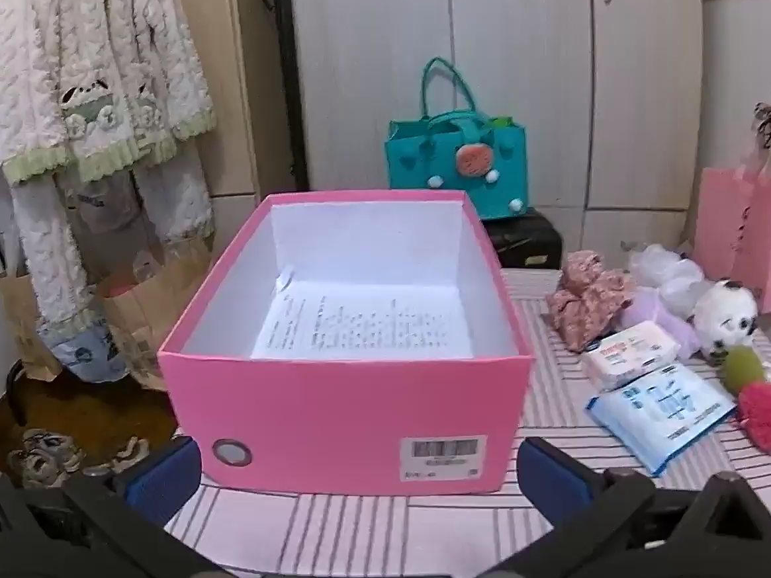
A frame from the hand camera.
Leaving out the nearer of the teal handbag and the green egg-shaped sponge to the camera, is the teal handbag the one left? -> Yes.
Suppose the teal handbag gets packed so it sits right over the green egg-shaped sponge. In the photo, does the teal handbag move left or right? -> Right.
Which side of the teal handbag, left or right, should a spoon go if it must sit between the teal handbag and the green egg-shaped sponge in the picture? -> Right.
